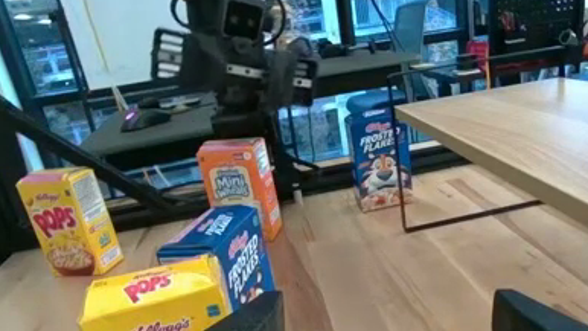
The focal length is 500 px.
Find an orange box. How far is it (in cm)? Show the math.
Pixel: (235, 162)
Edges: (208, 198), (273, 182)
Apparent size = √((273 - 208)² + (198 - 182)²) = 67 px
Real size ≈ 8.1 cm
Distance from the camera = focal length × real size / apparent size = 500 × 8.1 / 67 = 60.4 cm
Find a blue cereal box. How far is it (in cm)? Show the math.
Pixel: (377, 176)
Edges: (374, 110), (386, 207)
Apparent size = √((386 - 374)² + (207 - 110)²) = 98 px
Real size ≈ 12.9 cm
Distance from the camera = focal length × real size / apparent size = 500 × 12.9 / 98 = 65.8 cm
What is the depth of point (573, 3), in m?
2.37
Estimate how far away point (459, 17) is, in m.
3.43
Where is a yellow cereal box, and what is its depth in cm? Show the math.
Pixel: (61, 199)
Edges: (37, 235), (105, 207)
Apparent size = √((105 - 37)² + (235 - 207)²) = 74 px
Real size ≈ 8.4 cm
Distance from the camera = focal length × real size / apparent size = 500 × 8.4 / 74 = 56.8 cm
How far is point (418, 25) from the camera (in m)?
3.08
